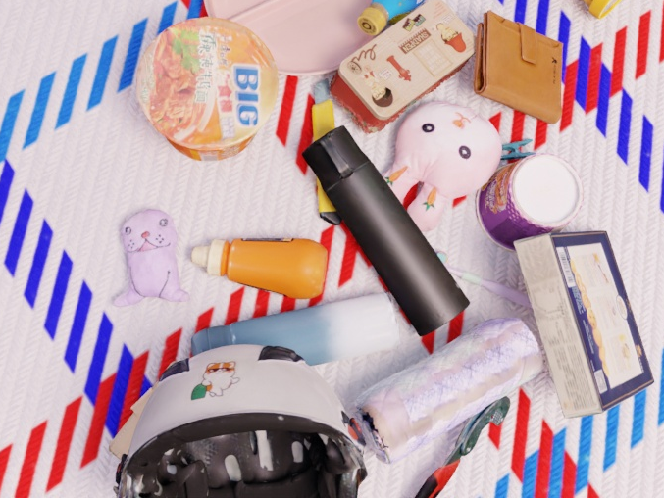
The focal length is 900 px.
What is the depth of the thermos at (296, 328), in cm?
96.7
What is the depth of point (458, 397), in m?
0.900
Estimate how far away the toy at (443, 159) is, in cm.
104.4
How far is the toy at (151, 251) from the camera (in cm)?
98.9
